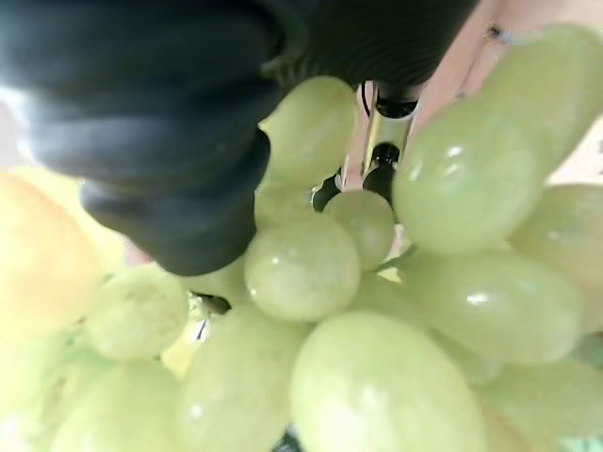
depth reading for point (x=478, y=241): 70 millimetres
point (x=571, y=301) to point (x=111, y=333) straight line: 109 millimetres
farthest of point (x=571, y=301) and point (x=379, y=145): point (x=379, y=145)
